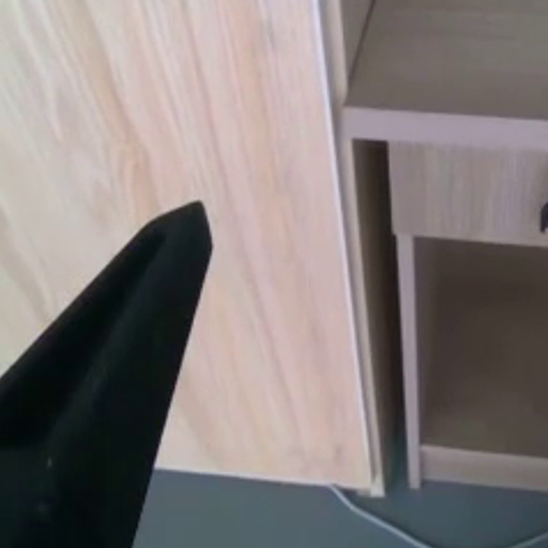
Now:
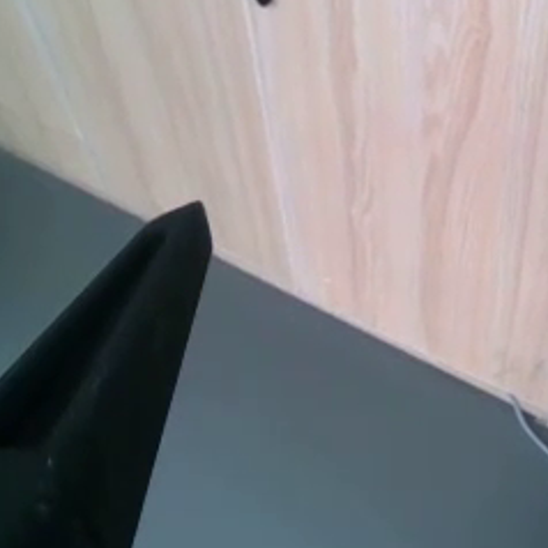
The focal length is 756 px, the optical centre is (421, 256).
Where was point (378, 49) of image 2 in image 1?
[24, 196]
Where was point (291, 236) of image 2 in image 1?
hidden
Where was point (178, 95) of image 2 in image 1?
out of view
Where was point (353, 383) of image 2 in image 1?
[149, 531]
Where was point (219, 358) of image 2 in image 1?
out of view
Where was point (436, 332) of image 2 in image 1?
[220, 450]
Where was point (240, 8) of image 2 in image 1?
out of view
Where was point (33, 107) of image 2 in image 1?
out of view
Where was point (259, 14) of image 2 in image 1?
out of view
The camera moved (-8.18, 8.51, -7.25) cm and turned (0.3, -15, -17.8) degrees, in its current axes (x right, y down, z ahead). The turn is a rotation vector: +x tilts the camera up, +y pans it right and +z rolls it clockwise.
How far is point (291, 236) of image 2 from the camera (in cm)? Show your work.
Same point in image 1: hidden, so can't triangulate
Depth ≈ 100.9 cm
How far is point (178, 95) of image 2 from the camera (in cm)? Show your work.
Same point in image 1: out of view, so can't triangulate
Depth ≈ 92.0 cm
